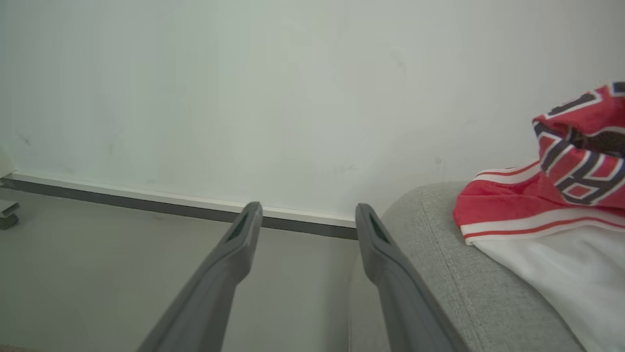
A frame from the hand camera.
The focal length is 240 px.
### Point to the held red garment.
Not found.

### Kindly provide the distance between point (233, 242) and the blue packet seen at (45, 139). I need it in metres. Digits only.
Can't see any blue packet.

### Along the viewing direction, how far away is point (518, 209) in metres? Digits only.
0.188

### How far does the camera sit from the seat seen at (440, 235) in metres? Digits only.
0.213

